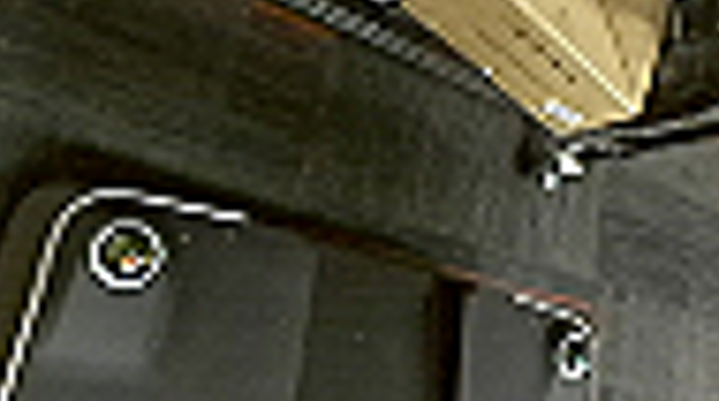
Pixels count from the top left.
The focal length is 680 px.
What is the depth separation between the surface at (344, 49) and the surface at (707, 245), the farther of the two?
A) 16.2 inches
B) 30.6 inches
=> A)
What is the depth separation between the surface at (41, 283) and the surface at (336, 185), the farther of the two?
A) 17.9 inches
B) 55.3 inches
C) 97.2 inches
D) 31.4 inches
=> A)
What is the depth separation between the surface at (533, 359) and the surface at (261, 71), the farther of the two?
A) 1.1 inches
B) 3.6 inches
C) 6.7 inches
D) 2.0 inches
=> C)
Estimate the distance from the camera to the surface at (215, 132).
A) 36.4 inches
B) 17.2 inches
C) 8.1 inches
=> A)
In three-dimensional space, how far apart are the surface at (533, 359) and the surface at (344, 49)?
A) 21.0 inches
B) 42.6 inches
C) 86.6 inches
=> A)
